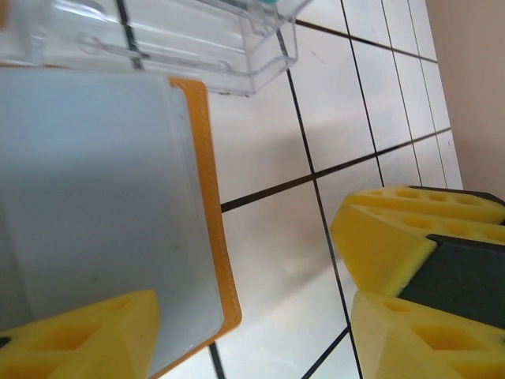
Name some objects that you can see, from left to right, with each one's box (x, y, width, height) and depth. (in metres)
clear plastic container: [0, 0, 52, 66]; 0.091 m
clear plastic container: [8, 0, 302, 96]; 0.156 m

